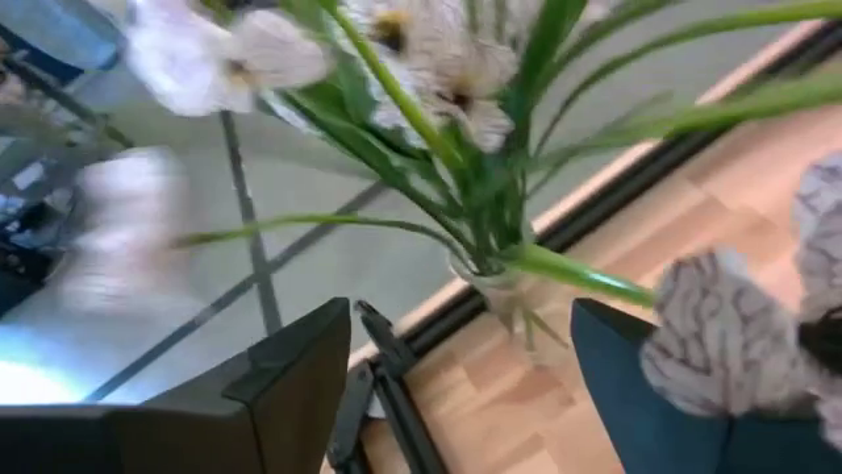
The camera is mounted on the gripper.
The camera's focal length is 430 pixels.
Q1. How far does the leaf at (536,261) sit from the gripper fingertips in centimetres? Round it. Don't use digits.
A1. eleven centimetres

